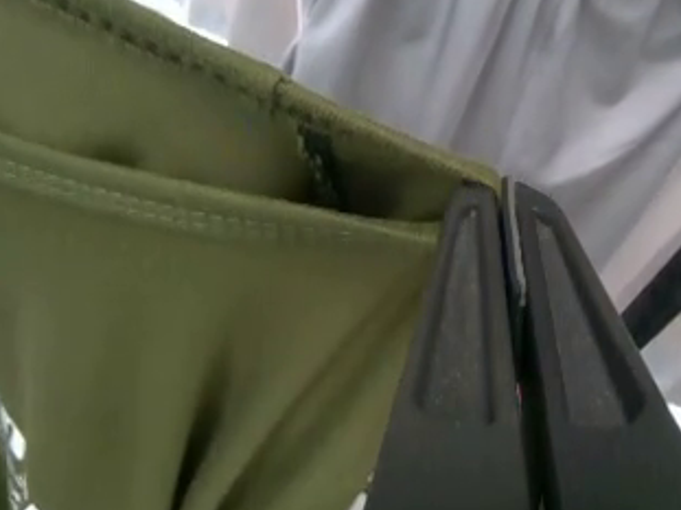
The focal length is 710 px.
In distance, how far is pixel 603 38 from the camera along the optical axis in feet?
1.72

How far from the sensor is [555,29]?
1.694 feet

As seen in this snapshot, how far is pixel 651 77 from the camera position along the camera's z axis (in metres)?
0.56

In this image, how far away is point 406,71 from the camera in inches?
19.04

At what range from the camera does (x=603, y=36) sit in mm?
521

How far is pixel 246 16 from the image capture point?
1574mm

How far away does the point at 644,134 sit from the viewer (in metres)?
0.57

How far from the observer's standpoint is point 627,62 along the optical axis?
535 millimetres

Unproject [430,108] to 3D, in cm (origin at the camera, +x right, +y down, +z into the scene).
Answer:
(6.6, -10.7, 50.6)

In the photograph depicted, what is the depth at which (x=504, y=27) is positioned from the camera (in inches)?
19.50
